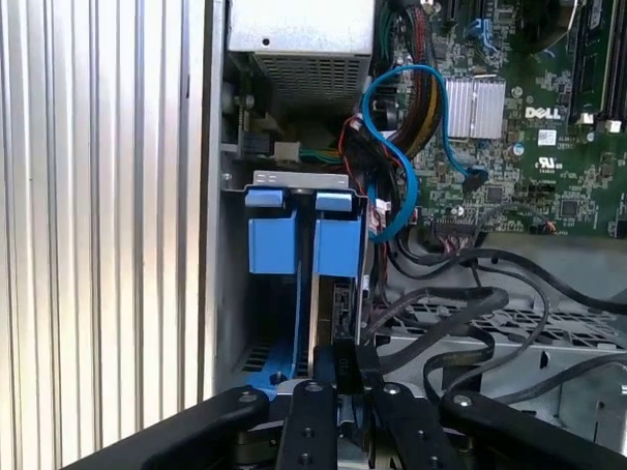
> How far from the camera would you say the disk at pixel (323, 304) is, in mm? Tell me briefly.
From the viewpoint of this photo, the disk at pixel (323, 304) is 201 mm away.
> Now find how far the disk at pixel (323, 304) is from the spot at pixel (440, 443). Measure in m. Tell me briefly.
The distance from the spot at pixel (440, 443) to the disk at pixel (323, 304) is 0.119 m.
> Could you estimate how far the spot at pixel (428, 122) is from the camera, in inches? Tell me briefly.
Seen from the camera, the spot at pixel (428, 122) lies at a depth of 10.0 in.
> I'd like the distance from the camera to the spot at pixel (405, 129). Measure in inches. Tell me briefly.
The estimated depth of the spot at pixel (405, 129) from the camera is 10.3 in.
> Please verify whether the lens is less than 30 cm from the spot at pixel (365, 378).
yes
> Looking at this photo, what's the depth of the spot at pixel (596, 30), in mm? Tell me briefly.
Seen from the camera, the spot at pixel (596, 30) lies at a depth of 286 mm.
